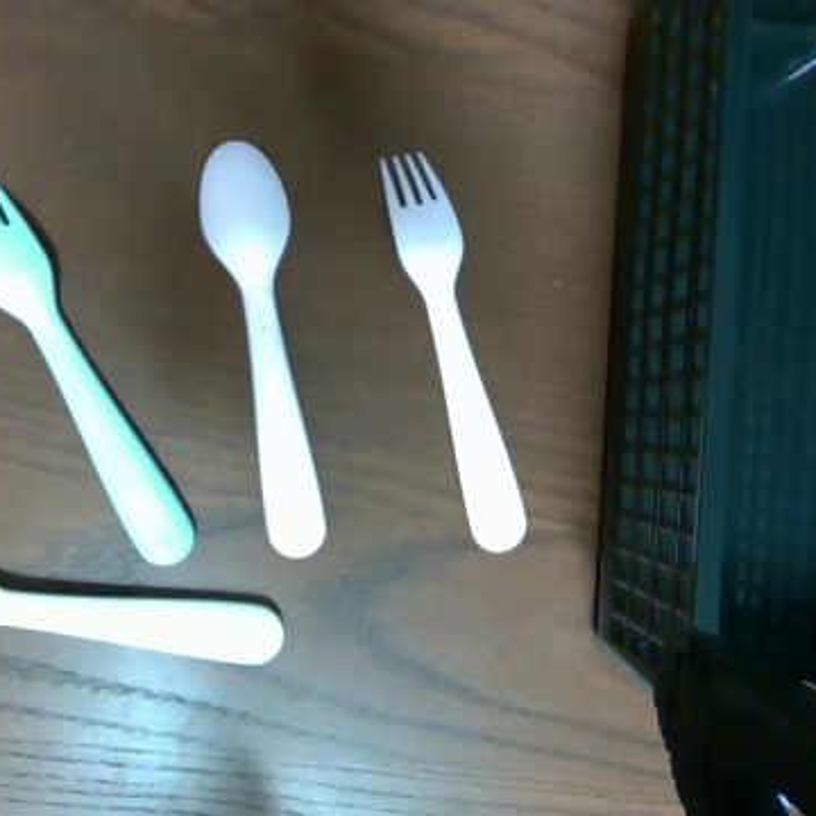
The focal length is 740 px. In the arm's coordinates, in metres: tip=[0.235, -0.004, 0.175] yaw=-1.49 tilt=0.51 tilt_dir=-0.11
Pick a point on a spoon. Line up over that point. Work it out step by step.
Spoon: pixel (241, 191)
Going straight down, the gripper lands at: (249, 521)
Gap right in the image ≈ -0.006 m
Gap up in the image ≈ 0.125 m
Image right, in the arm's axes = (cos(yaw), sin(yaw)) = (cos(-1.49), sin(-1.49)) = (0.081, -0.997)
Image up, in the arm's axes = (-sin(yaw), cos(yaw)) = (0.997, 0.081)
Move = gap right × image right + gap up × image up = -0.006 × (0.081, -0.997) + 0.125 × (0.997, 0.081) = (0.124, 0.016) m
New position = tip + move = (0.235, -0.004) + (0.124, 0.016) = (0.359, 0.012) m
Length of the move = √(0.124² + 0.016²) = 0.125 m
Lined up before the move (within 0.02 m)? 0.125 ≥ 0.02, so no
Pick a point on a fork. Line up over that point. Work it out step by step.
Fork: pixel (422, 214)
Going straight down, the gripper lands at: (249, 521)
Gap right in the image ≈ 0.065 m
Gap up in the image ≈ 0.119 m
Image right, in the arm's axes = (cos(yaw), sin(yaw)) = (cos(-1.49), sin(-1.49)) = (0.081, -0.997)
Image up, in the arm's axes = (-sin(yaw), cos(yaw)) = (0.997, 0.081)
Move = gap right × image right + gap up × image up = 0.065 × (0.081, -0.997) + 0.119 × (0.997, 0.081) = (0.124, -0.055) m
New position = tip + move = (0.235, -0.004) + (0.124, -0.055) = (0.359, -0.059) m
Length of the move = √(0.124² + (-0.055)²) = 0.136 m
Lined up before the move (within 0.02 m)? 0.136 ≥ 0.02, so no
